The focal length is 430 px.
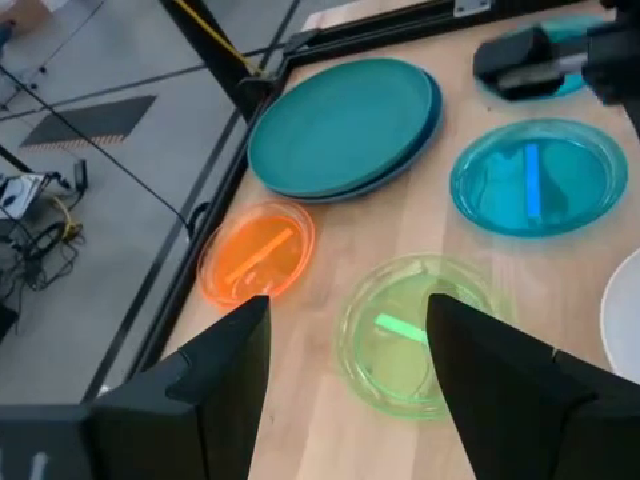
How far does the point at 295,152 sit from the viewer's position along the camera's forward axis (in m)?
0.602

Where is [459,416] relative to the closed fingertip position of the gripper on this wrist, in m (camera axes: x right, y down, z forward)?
(0.022, 0.016, -0.020)

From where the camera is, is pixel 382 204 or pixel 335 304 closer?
pixel 335 304

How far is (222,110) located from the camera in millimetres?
2574

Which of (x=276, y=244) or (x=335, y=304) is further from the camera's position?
(x=276, y=244)

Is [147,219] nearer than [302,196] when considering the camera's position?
No

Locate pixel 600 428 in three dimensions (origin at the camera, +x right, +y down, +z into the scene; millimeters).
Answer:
(34, 23, 52)

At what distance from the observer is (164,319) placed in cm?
50.7

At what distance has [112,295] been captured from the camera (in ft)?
6.356

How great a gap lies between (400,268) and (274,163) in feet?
0.823

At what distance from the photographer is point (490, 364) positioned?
0.077 m

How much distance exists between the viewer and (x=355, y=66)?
646mm

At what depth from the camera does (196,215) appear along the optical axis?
4.995ft

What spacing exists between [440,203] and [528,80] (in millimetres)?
232

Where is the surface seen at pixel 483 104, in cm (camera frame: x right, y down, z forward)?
(20.0, -16.6, 53.6)

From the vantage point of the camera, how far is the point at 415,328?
39.4cm

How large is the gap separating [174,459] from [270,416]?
0.373 meters

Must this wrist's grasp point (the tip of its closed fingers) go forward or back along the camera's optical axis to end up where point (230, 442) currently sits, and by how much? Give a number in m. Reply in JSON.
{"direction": "back", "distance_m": 0.034}

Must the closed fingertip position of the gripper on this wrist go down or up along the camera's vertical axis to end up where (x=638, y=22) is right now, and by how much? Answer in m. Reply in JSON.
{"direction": "up", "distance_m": 0.121}

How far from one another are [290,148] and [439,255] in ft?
0.916

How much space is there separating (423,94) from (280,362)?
0.367 metres

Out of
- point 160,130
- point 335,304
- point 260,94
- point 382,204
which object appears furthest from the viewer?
point 160,130

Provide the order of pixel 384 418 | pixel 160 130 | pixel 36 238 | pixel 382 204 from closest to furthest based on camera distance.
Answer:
pixel 384 418 < pixel 382 204 < pixel 36 238 < pixel 160 130

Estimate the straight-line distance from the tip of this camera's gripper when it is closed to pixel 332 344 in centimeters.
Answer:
31.8

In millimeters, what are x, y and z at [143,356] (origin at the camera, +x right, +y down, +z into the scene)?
(-202, 133, 484)

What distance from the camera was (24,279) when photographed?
225.2 cm

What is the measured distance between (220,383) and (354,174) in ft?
1.554
